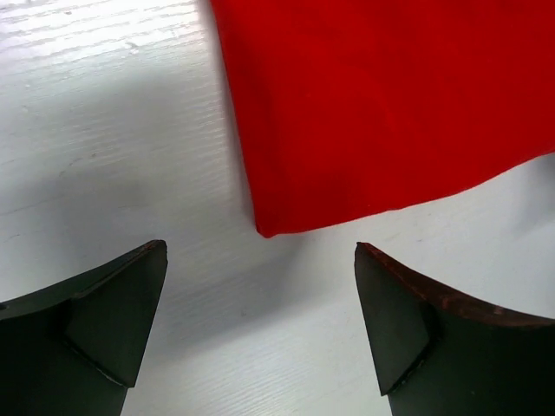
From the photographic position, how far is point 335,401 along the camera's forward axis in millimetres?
266

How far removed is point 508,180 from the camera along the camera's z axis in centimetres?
23.7

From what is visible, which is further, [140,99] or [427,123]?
[427,123]

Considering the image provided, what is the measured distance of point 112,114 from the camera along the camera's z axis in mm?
136

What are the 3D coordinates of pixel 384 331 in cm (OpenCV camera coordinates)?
(3.6, 3.8, 10.8)

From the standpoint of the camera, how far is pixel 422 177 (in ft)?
0.658

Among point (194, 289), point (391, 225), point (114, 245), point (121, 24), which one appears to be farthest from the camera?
point (391, 225)

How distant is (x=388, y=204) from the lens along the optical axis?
0.199 meters

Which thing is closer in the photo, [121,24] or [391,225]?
[121,24]

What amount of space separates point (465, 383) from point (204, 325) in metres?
0.150

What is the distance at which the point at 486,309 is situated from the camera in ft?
0.247

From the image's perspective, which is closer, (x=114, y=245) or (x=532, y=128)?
(x=114, y=245)

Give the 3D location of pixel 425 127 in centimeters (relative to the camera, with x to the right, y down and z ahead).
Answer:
(8.6, -4.6, 18.8)

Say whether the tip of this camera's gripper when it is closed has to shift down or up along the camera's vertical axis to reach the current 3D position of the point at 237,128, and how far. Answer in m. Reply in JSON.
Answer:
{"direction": "up", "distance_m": 0.054}

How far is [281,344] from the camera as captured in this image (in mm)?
220

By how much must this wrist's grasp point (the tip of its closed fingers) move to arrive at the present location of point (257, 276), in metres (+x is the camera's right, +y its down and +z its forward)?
(-0.002, 0.020, 0.042)

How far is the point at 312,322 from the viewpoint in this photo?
22.2 centimetres

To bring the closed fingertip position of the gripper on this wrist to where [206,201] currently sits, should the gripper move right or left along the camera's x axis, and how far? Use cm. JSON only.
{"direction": "left", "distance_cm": 2.5}

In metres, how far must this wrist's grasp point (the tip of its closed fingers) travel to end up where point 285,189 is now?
0.037

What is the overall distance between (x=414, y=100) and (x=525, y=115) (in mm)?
91

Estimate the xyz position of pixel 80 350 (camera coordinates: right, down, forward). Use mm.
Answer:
(-48, 35, 84)

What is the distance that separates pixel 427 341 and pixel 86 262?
14.3cm

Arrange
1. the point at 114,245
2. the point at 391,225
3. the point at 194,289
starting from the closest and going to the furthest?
the point at 114,245 < the point at 194,289 < the point at 391,225

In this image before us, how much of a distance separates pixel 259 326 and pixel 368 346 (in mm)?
97

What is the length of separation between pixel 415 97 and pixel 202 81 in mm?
112

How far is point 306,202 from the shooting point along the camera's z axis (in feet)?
0.579

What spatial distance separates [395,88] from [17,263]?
19.5 cm
